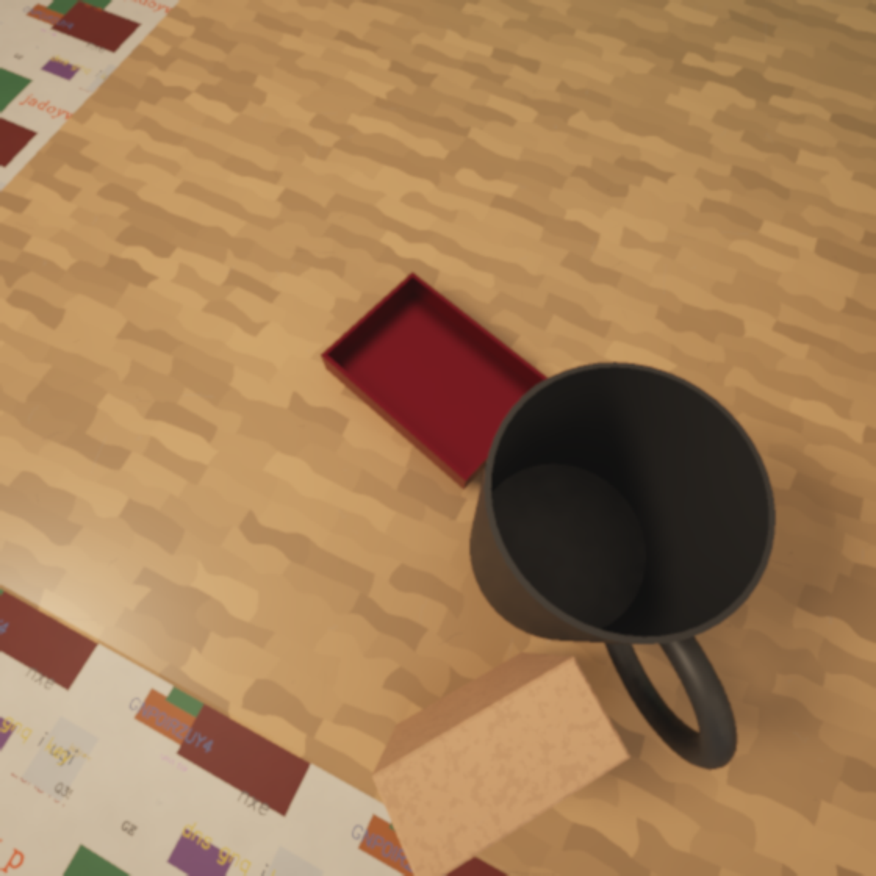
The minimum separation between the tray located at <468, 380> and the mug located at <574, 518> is 9 mm.
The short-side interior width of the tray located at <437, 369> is 60 mm.
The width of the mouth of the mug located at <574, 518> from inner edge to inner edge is 78 mm.
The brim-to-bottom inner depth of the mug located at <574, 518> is 95 mm.
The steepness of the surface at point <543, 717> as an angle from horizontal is 0 degrees.
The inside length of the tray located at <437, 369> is 88 mm.
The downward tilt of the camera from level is 70 degrees.
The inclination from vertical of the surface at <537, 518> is 90 degrees.
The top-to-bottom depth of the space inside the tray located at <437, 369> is 13 mm.
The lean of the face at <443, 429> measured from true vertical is 90 degrees.
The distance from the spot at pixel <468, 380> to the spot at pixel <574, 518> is 84 mm.
